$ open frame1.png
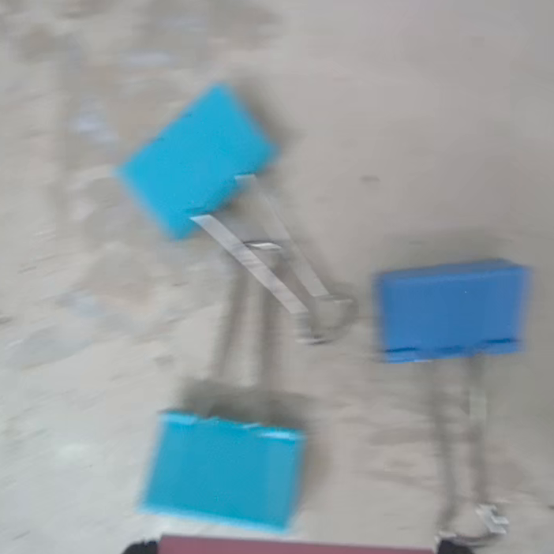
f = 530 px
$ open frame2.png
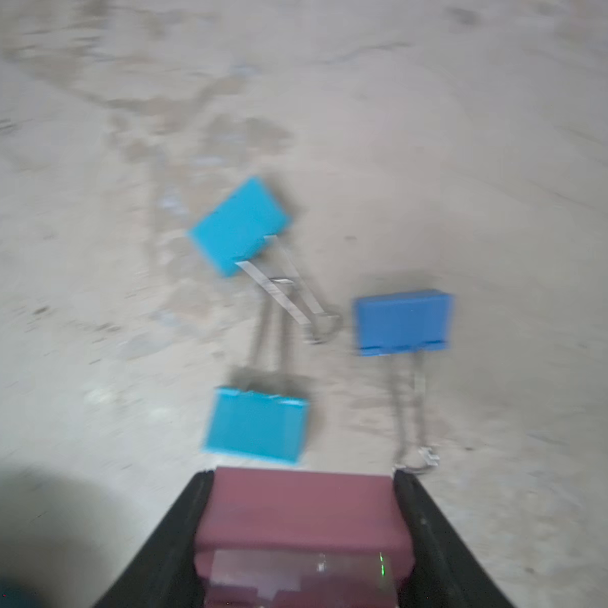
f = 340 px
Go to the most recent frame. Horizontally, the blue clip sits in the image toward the right.
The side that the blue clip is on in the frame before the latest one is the right.
